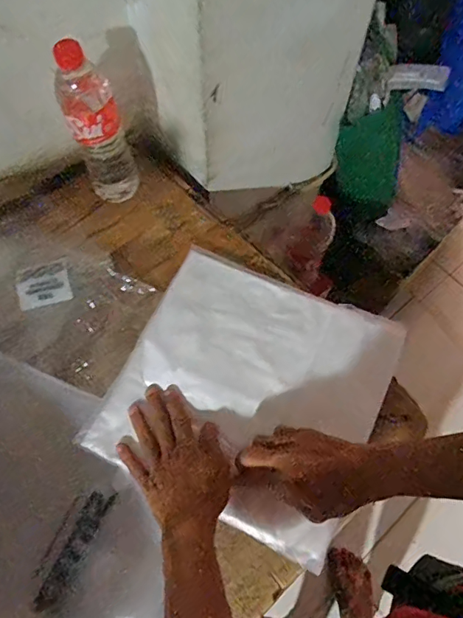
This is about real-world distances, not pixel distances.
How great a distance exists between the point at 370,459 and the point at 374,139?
931mm

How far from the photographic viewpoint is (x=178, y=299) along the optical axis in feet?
1.95

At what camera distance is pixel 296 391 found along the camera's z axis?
21.41 inches

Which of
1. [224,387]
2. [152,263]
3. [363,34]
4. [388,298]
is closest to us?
[224,387]

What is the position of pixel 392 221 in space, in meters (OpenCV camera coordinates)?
(0.453, -0.246, 1.320)

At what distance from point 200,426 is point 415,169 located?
3.095 feet

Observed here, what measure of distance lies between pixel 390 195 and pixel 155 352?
3.094ft

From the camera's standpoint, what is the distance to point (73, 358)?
0.57m

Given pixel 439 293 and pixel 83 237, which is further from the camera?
pixel 439 293

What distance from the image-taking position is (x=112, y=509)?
50.2 centimetres

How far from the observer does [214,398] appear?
544 millimetres

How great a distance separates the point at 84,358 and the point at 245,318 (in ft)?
0.66

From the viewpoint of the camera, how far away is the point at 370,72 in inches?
30.70

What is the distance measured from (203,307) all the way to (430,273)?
125.4 cm

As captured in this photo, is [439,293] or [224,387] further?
[439,293]

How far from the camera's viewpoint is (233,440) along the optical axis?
0.52m

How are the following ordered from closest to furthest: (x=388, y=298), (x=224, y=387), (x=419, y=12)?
1. (x=224, y=387)
2. (x=419, y=12)
3. (x=388, y=298)

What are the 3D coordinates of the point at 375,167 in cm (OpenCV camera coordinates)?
(37.5, -36.7, 121.9)

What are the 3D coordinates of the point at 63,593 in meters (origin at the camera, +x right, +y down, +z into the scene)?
(-0.164, 0.279, 0.460)

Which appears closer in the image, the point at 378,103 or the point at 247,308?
the point at 247,308

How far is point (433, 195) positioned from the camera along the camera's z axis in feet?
4.09

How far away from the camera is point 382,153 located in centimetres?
117.5

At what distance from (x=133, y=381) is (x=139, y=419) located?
45mm
